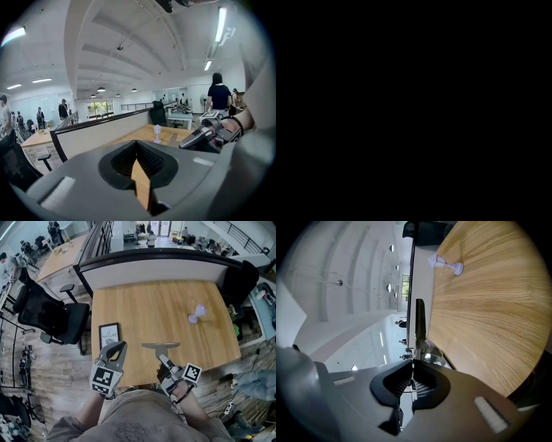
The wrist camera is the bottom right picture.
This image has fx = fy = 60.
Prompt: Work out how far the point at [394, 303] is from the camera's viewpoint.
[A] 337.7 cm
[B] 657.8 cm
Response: B

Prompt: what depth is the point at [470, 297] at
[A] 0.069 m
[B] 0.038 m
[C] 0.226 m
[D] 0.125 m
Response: C

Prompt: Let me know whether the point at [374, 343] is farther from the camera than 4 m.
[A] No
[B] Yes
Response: B

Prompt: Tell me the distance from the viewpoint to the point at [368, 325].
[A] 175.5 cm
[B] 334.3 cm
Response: A

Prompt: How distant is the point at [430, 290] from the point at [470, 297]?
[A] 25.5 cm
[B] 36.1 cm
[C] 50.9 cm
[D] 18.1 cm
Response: C

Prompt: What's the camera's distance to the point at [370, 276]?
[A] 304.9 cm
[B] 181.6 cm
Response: A

